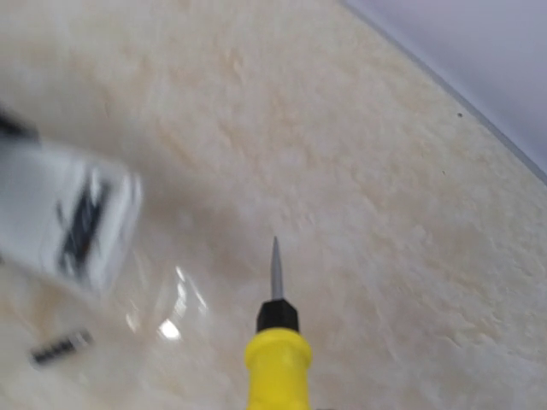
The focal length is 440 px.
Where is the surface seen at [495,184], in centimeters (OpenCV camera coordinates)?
(25.6, -2.3, 46.1)

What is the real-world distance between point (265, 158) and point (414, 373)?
231 mm

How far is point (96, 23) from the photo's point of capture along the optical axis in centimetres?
44.1

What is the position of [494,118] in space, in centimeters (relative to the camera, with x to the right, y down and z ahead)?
(29.0, -11.2, 51.9)

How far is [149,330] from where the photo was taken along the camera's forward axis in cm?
30.9

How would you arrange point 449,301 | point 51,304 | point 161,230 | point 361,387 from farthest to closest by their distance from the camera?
1. point 449,301
2. point 161,230
3. point 361,387
4. point 51,304

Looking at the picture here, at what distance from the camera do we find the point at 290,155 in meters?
0.414

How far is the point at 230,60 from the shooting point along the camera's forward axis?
457mm

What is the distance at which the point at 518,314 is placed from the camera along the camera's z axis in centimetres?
38.6

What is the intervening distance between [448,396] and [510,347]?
88 mm

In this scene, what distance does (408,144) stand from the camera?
45.7 centimetres

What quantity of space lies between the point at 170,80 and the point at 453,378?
0.384 meters

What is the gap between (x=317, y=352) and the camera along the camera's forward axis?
329mm

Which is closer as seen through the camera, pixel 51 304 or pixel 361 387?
pixel 51 304

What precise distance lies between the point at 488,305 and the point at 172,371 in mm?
292

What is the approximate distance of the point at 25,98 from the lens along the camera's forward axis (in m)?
0.377

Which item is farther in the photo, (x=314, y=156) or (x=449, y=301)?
(x=314, y=156)
